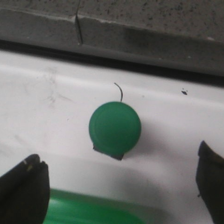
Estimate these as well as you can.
> How far ahead of the fingertips is the green button at pixel (115, 129), measured along the gripper's pointing direction? I need it in cm.
5.3cm
